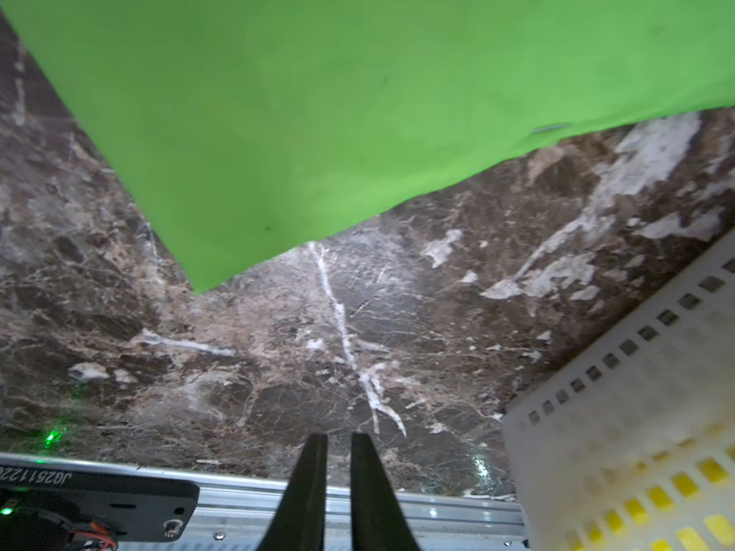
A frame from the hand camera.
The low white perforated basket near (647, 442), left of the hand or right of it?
For the low white perforated basket near (647, 442), it's right.
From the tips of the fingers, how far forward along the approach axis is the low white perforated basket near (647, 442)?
It's 1.2 in.
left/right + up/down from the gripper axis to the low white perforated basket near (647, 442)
To line the gripper up with the low white perforated basket near (647, 442) in its own frame, it should move 5.5 in to the right and 1.5 in down.
